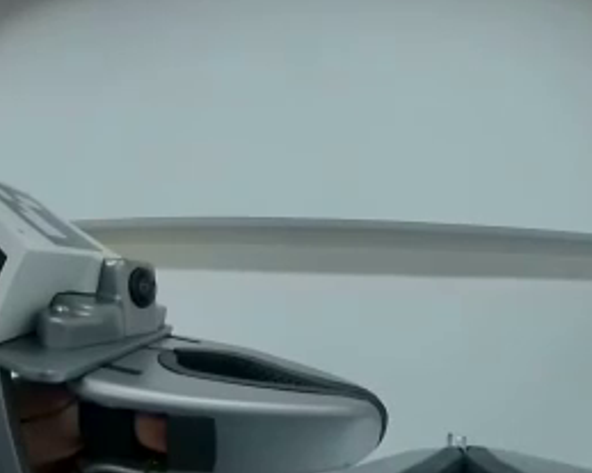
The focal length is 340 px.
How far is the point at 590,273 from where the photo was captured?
0.96m

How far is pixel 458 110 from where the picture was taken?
1.10 metres

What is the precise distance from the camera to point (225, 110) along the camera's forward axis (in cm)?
131.3

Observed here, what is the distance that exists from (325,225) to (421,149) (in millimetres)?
408

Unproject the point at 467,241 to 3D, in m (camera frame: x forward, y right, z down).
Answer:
(1.122, 0.589, 0.007)

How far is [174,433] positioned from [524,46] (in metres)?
1.57

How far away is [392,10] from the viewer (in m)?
1.26

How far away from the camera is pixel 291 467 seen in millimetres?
104

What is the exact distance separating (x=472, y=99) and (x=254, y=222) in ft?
2.84

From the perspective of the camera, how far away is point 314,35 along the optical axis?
1.30m

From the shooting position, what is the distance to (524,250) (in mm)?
1059

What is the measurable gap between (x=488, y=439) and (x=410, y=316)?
537mm

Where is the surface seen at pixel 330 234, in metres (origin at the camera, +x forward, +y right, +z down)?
(1.253, 0.116, -0.009)

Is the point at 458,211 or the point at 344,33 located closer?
the point at 458,211

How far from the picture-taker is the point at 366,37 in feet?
4.10

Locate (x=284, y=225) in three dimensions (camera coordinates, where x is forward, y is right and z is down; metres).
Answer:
(1.241, -0.039, -0.038)

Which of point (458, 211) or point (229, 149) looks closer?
point (458, 211)

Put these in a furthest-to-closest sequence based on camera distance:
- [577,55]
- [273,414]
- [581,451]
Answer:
[577,55] → [581,451] → [273,414]

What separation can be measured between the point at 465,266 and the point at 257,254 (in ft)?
2.42

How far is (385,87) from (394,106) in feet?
0.27

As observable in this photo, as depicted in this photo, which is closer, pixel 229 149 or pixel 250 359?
pixel 250 359

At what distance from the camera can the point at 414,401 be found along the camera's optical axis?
41.49 inches

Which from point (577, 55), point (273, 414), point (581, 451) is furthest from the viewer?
point (577, 55)
